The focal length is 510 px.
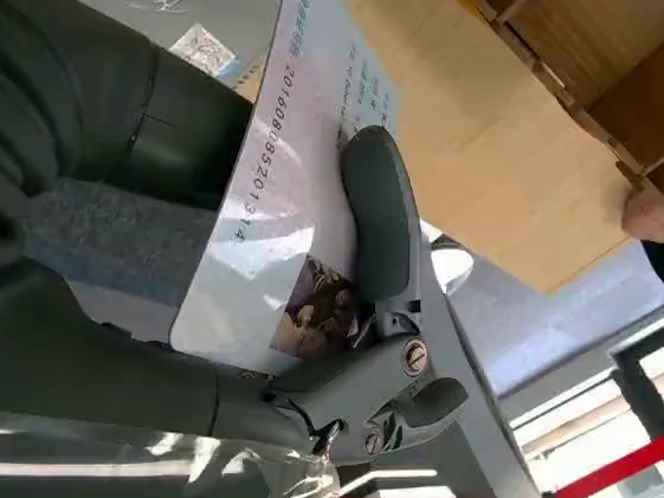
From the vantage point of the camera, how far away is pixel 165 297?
1638 millimetres

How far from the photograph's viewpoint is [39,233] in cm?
126.1

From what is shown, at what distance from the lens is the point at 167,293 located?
1.625 meters

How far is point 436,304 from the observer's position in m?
1.518

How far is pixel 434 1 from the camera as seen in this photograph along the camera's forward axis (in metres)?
0.262

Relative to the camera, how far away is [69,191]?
1.190 m

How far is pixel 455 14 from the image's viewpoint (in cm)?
27.0

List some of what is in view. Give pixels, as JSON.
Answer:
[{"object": "card", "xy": [281, 183]}]
